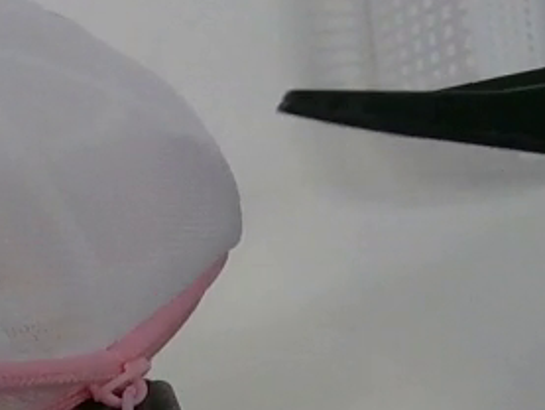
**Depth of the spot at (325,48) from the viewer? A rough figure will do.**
494 mm

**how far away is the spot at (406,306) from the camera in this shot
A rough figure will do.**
513 mm

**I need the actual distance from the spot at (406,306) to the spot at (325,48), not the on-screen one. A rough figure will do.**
171 mm

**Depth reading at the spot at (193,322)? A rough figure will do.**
403 mm

